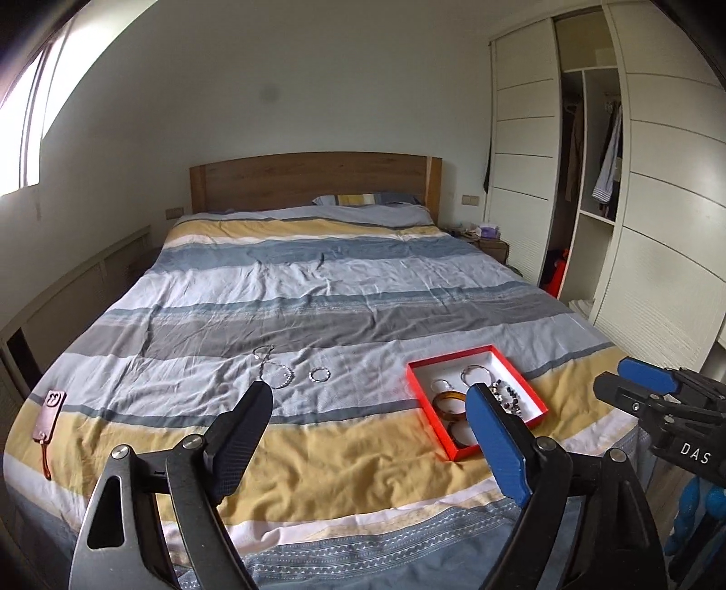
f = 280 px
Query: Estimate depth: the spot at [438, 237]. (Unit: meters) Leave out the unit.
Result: 1.54
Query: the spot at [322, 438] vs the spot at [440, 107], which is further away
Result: spot at [440, 107]
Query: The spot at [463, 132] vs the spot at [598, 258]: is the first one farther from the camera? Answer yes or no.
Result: yes
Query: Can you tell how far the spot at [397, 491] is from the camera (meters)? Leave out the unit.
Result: 0.32
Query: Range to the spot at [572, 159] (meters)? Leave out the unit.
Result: 1.19
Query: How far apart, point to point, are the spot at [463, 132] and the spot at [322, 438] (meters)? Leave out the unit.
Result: 2.34
